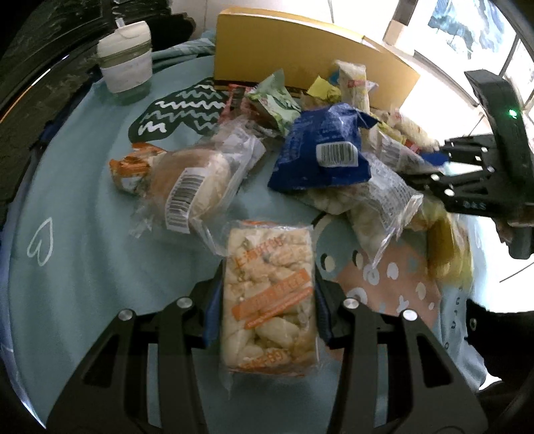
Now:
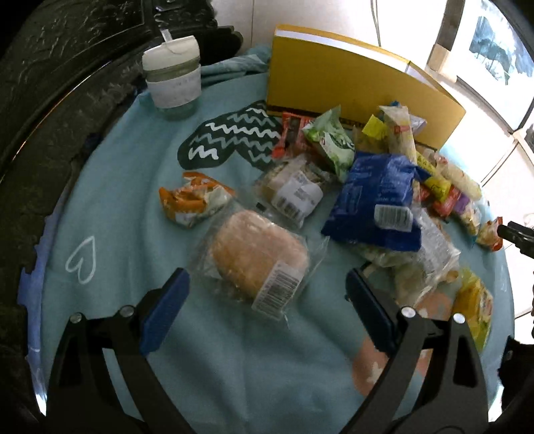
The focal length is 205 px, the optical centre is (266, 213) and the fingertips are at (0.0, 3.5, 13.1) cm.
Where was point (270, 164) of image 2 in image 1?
[214, 129]
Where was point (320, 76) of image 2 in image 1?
[265, 47]
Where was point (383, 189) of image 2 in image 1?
[323, 130]
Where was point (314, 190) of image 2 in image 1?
[254, 144]
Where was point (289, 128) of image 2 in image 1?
[234, 96]
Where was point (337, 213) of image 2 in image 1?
[280, 163]
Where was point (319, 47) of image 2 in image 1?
[263, 21]
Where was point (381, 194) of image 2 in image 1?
[322, 135]
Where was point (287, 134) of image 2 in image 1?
[231, 101]
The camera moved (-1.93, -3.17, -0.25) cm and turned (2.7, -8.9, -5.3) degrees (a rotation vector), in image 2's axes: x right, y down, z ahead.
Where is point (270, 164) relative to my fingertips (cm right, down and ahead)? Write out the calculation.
Match in image 1: (214, 129)
Lens distortion: too large to triangulate
Depth: about 22.3 cm
Right of the camera = (x - centre x) * depth / focal length = (270 - 266) * 22.3 / 205 = 0.4 cm
Down from the camera = (y - centre y) * depth / focal length = (164 - 213) * 22.3 / 205 = -5.3 cm
Offset = (right, down, depth) - fingertips = (0.4, -5.3, 22.3) - (0.0, 3.5, 13.1) = (0.4, -8.8, 9.2) cm
If I closed now, would that point be between the fingertips? no
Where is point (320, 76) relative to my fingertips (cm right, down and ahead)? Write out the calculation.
Match in image 1: (265, 47)
Lens distortion: too large to triangulate
Depth: about 21.0 cm
Right of the camera: about 6.9 cm
Down from the camera: about -17.2 cm
Offset = (right, down, depth) - fingertips = (6.9, -17.2, 21.0) - (0.0, 3.5, 13.1) = (6.9, -20.7, 7.9) cm
If I closed now, would that point be between the fingertips? no
